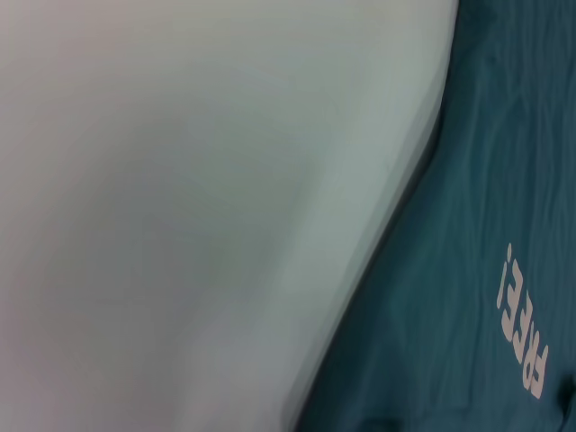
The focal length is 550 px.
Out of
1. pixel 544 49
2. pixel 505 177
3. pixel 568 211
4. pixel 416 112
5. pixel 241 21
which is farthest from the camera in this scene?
pixel 568 211

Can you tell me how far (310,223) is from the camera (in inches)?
7.21

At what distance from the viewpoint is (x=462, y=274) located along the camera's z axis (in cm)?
28.7

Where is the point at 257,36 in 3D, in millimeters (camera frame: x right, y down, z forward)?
(-7, -52, 157)

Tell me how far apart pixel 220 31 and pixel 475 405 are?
26.6 cm

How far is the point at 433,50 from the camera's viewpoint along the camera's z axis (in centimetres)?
26.2

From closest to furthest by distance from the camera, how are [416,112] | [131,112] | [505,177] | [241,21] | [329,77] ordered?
[131,112]
[241,21]
[329,77]
[416,112]
[505,177]

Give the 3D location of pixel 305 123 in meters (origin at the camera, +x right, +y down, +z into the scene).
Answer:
(0.008, -0.031, 0.178)

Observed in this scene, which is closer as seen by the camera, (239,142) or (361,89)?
(239,142)

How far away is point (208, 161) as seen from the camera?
0.143 metres

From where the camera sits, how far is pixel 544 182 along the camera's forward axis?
0.450 m

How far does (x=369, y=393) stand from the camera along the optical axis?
20.5cm

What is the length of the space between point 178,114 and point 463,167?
7.05 inches

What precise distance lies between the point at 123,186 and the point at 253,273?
5.2 centimetres

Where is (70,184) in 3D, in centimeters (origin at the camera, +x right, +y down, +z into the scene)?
(-4.3, -0.7, 11.2)

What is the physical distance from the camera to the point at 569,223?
0.541 metres

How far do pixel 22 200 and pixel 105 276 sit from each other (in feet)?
0.081

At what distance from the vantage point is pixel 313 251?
18.5 centimetres

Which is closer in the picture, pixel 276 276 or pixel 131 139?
pixel 131 139

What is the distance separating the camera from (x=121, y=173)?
0.399 feet

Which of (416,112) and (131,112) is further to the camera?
(416,112)

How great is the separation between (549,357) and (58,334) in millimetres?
485
